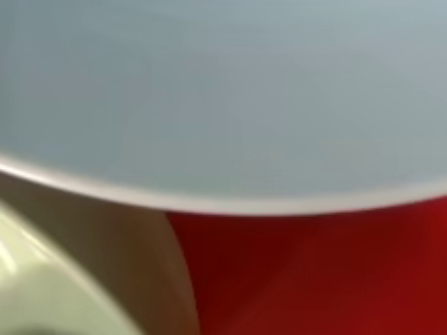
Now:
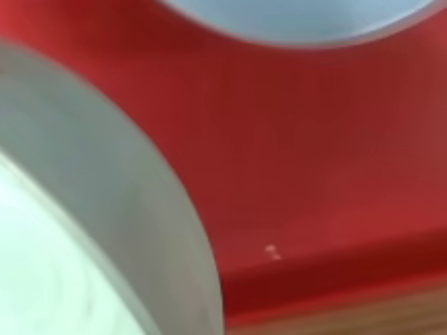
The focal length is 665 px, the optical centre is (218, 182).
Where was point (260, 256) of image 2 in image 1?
out of view
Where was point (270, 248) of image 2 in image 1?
out of view
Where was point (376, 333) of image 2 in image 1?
out of view
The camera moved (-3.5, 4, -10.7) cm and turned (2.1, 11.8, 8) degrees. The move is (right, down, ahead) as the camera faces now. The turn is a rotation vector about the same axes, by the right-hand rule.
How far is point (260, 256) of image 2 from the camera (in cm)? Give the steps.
Match in image 1: out of view, so can't triangulate
Depth by eye ≈ 25.4 cm
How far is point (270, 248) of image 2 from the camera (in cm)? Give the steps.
Match in image 1: out of view, so can't triangulate
Depth by eye ≈ 25.3 cm
